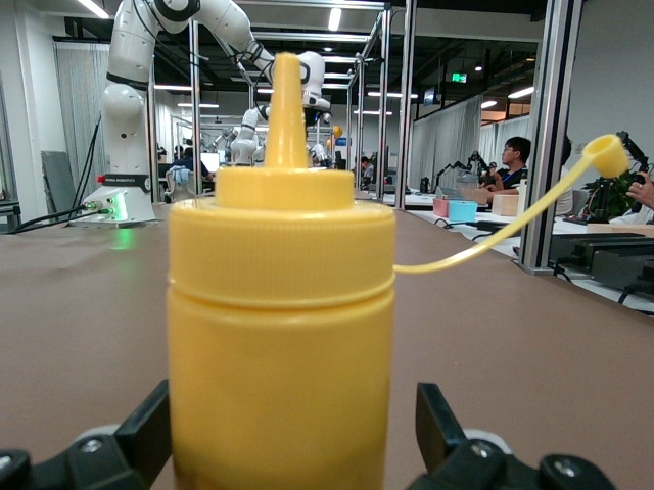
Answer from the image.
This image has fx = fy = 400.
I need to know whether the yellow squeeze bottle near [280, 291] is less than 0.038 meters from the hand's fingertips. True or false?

False.

